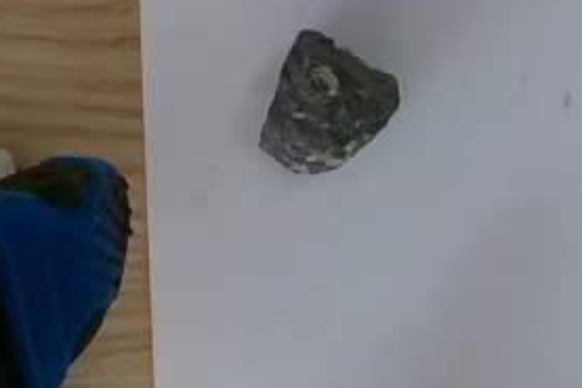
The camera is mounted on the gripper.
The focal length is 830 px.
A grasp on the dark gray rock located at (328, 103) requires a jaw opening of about 1.9 centimeters.
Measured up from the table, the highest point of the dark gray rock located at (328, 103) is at 2.1 centimeters.
